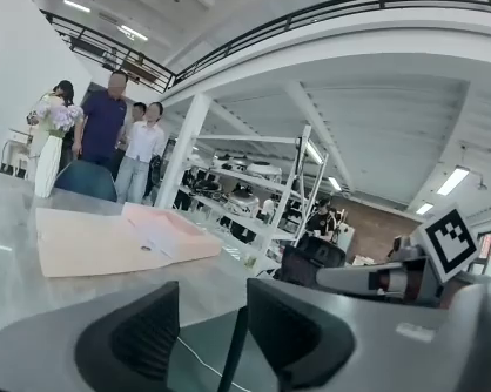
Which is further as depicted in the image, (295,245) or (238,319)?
(295,245)

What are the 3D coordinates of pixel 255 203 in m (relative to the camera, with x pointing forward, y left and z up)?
(2.113, -0.120, -0.090)

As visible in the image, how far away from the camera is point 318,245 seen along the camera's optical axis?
45.97 inches

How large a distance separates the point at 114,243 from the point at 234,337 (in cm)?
47.2

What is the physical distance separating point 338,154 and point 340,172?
2.390 ft

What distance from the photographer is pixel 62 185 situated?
0.763 metres

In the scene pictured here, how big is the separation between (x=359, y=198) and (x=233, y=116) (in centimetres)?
471.9

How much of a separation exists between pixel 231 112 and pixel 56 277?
411.5 centimetres

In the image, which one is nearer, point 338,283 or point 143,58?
point 338,283

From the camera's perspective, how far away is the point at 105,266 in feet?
0.898

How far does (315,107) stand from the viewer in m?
2.591

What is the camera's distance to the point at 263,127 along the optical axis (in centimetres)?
407.5

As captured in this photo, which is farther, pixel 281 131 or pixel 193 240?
pixel 281 131

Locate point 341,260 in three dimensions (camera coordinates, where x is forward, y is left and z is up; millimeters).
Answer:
(1136, -659, -433)

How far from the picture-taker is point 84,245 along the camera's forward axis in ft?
0.954

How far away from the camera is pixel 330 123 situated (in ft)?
9.533

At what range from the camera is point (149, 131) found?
1885mm
